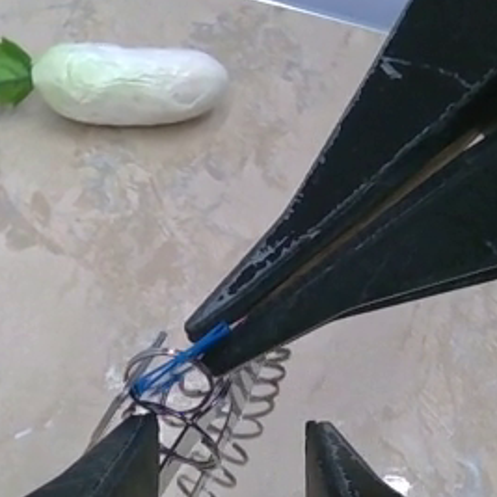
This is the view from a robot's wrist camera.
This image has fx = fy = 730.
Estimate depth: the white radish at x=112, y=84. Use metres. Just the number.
0.471
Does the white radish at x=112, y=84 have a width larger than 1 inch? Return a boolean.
True
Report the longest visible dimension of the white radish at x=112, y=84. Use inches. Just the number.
5.0
